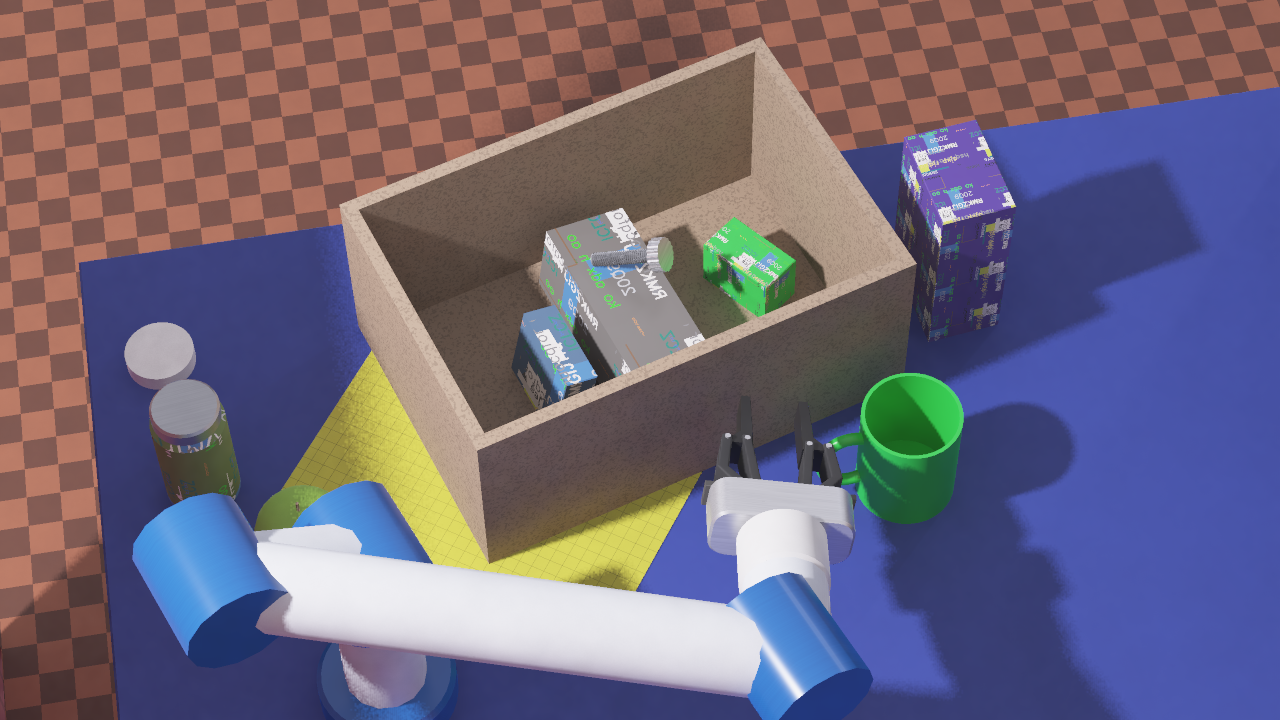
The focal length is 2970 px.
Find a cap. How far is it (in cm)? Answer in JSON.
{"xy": [160, 355], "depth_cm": 247.3}
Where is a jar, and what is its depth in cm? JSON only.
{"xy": [193, 441], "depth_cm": 230.9}
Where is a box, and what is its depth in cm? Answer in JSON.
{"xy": [749, 268], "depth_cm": 247.0}
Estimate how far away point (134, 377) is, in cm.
247.2
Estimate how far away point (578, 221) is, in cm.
247.1
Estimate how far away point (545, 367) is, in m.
2.40
